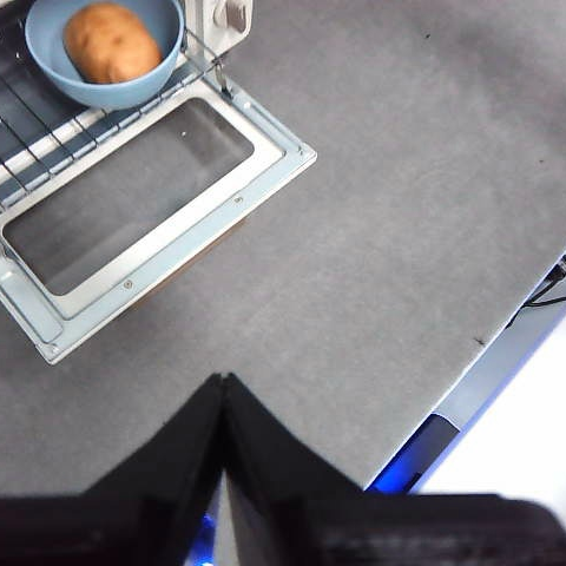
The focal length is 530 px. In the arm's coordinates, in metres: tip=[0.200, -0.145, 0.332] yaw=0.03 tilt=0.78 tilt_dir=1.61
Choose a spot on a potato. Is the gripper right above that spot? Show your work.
Potato: at (111, 43)
Where the gripper would land: (229, 494)
Offset right in the picture ≈ -0.088 m
Offset up in the picture ≈ 0.322 m
Picture right, in the arm's axes = (cos(yaw), sin(yaw)) = (cos(0.03), sin(0.03)) = (1.000, 0.030)
Picture up, in the arm's axes = (-sin(yaw), cos(yaw)) = (-0.030, 1.000)
Move = offset right × picture right + offset up × picture up = -0.088 × (1.000, 0.030) + 0.322 × (-0.030, 1.000) = (-0.098, 0.319) m
Goal = tip + move = (0.200, -0.145) + (-0.098, 0.319) = (0.102, 0.174) m
Distance to move = √((-0.098)² + 0.319²) = 0.334 m
Lined up (within 0.02 m)? 0.334 ≥ 0.02, so no
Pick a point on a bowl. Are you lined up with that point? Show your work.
Bowl: at (43, 52)
Where the gripper would land: (229, 494)
Offset right in the picture ≈ -0.150 m
Offset up in the picture ≈ 0.336 m
Picture right, in the arm's axes = (cos(yaw), sin(yaw)) = (cos(0.03), sin(0.03)) = (1.000, 0.030)
Picture up, in the arm's axes = (-sin(yaw), cos(yaw)) = (-0.030, 1.000)
Move = offset right × picture right + offset up × picture up = -0.150 × (1.000, 0.030) + 0.336 × (-0.030, 1.000) = (-0.160, 0.332) m
Goal = tip + move = (0.200, -0.145) + (-0.160, 0.332) = (0.040, 0.187) m
Distance to move = √((-0.160)² + 0.332²) = 0.369 m
Lined up (within 0.02 m)? 0.369 ≥ 0.02, so no
